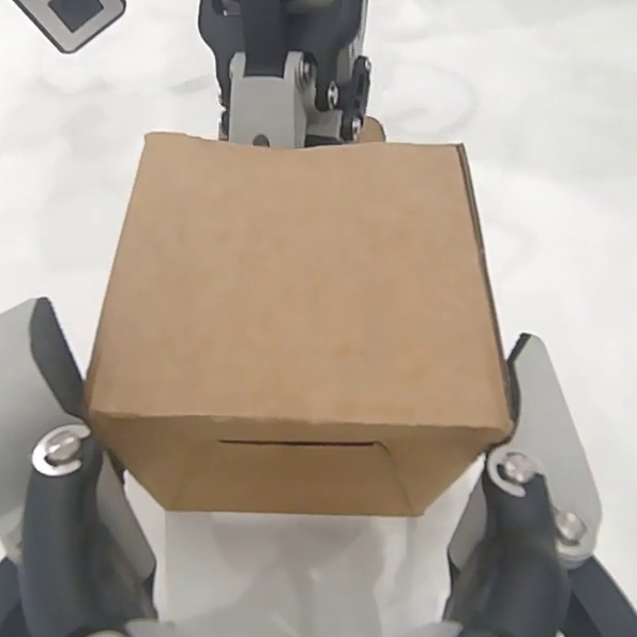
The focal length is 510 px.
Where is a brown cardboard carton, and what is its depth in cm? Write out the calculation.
Pixel: (300, 345)
Endpoints: (99, 320), (497, 330)
Span in pixels = sqrt((497 - 99)**2 + (330 - 320)**2) = 398 px
True span ~ 7.6 cm
Depth = focal length * true span / span in pixels = 510 * 7.6 / 398 = 9.7 cm
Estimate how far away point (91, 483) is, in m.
0.082
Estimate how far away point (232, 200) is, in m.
0.117
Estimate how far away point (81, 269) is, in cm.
20.8
